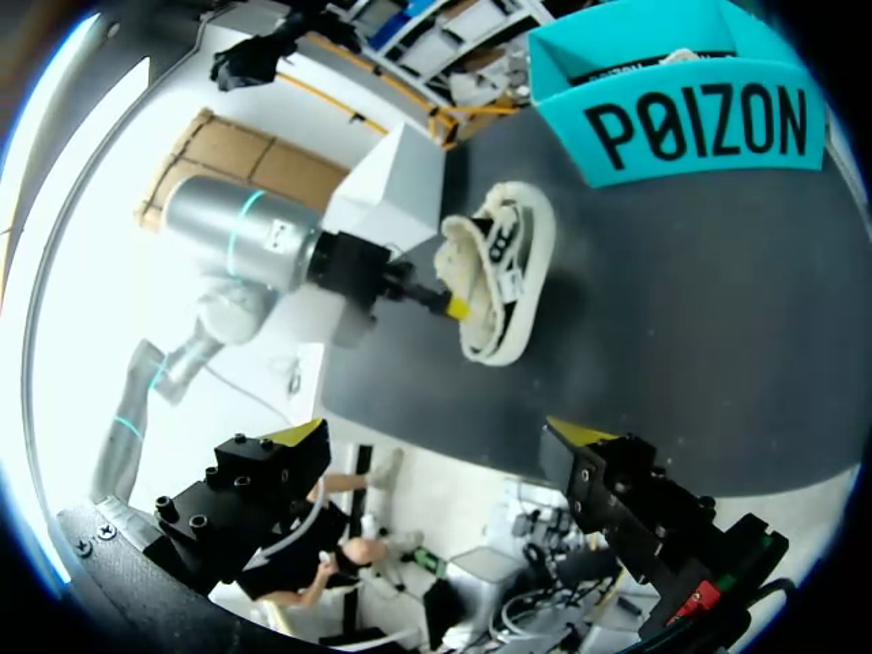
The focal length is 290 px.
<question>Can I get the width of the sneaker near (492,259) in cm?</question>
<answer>14.3</answer>
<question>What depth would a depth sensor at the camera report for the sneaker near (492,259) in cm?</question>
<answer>31.0</answer>
